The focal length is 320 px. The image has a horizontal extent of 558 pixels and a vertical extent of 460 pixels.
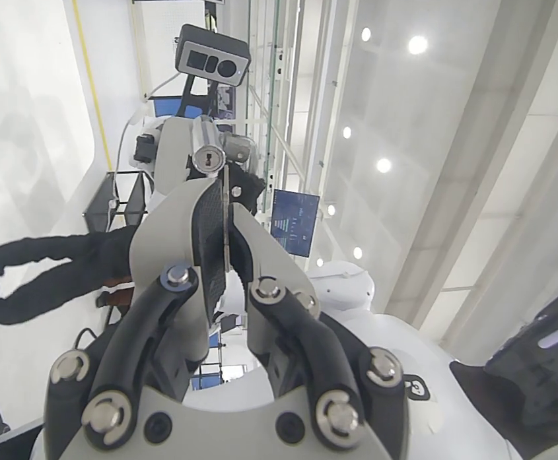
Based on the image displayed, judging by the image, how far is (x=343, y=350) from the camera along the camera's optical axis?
0.08 metres

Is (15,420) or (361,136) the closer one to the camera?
(15,420)

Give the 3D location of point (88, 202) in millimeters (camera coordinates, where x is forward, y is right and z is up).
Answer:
(2306, -1521, 206)

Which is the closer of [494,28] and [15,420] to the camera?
[15,420]

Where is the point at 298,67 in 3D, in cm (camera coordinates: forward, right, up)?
(503.8, 34.2, 263.6)

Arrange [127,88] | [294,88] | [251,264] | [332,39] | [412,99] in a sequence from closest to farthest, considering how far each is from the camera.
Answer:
[251,264], [127,88], [412,99], [332,39], [294,88]

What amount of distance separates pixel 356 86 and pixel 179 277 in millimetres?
5215

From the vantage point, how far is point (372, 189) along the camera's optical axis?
479.4cm

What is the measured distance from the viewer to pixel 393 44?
406.8 centimetres

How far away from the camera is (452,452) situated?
359 mm

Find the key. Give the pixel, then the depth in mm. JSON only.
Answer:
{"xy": [225, 212], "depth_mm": 128}

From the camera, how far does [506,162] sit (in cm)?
346.1

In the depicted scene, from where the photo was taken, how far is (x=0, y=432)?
2.632ft

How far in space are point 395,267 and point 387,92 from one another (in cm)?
235.9

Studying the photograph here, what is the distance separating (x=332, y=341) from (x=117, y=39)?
4174mm

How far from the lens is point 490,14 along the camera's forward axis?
3107mm

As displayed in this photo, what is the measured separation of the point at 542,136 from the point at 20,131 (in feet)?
14.04

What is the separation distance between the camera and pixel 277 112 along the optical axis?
17.726 ft
